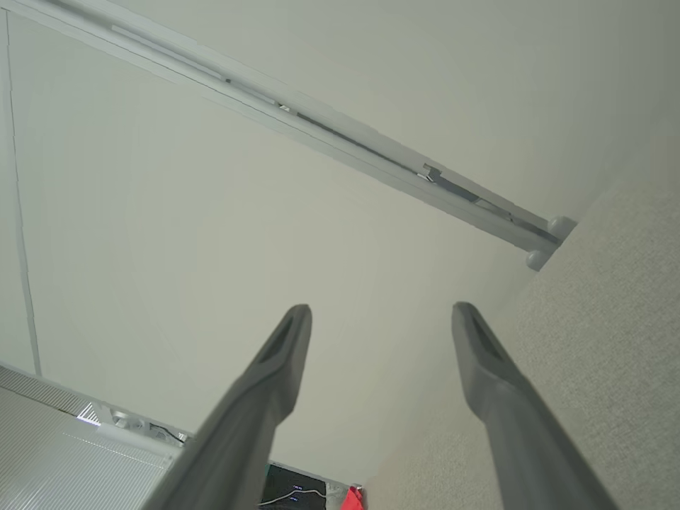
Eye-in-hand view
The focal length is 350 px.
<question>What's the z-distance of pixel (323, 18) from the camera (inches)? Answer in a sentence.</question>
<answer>The depth of pixel (323, 18) is 21.6 inches.</answer>
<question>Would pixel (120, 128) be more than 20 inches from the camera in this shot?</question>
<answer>Yes.</answer>
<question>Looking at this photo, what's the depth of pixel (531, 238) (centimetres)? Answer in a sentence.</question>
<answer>From where the picture was taken, pixel (531, 238) is about 62.3 centimetres away.</answer>
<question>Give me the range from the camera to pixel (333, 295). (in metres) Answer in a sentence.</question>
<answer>Pixel (333, 295) is at a depth of 0.760 metres.</answer>
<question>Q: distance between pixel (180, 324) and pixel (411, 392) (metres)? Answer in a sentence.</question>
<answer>From pixel (180, 324) to pixel (411, 392) it is 0.593 metres.</answer>
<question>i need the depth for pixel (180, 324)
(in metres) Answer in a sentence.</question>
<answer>Pixel (180, 324) sits 0.885 metres from the camera.</answer>
